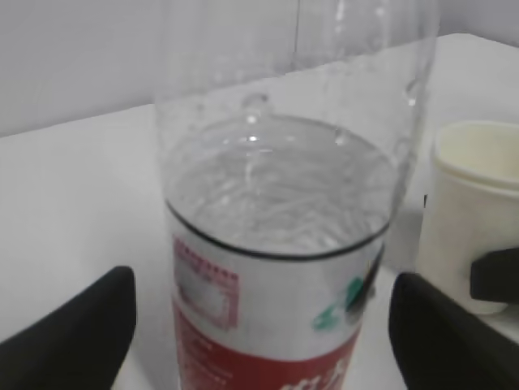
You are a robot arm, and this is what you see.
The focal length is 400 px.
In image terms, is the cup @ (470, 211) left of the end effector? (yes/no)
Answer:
No.
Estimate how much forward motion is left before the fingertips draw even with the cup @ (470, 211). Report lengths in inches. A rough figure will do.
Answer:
3
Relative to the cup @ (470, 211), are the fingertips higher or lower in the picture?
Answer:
Lower.
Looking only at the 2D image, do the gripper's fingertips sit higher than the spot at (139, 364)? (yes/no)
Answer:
Yes.
